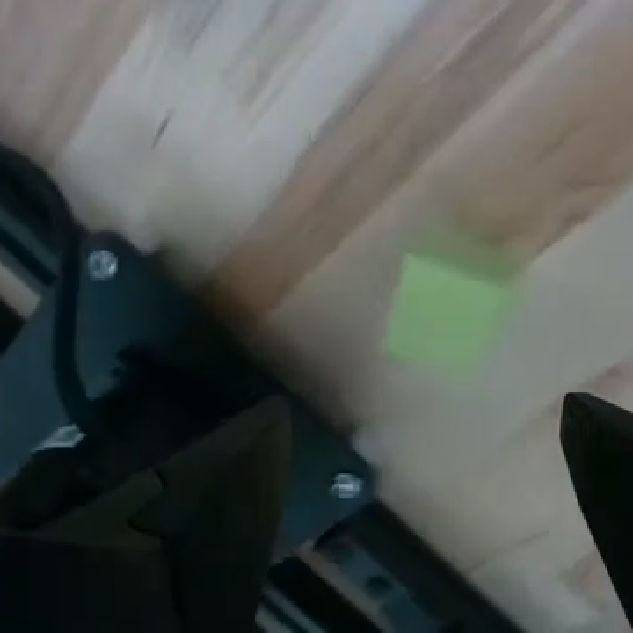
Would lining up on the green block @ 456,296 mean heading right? yes
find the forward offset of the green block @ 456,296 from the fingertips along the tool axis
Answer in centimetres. Roughly 5.1 centimetres ahead of the tips.
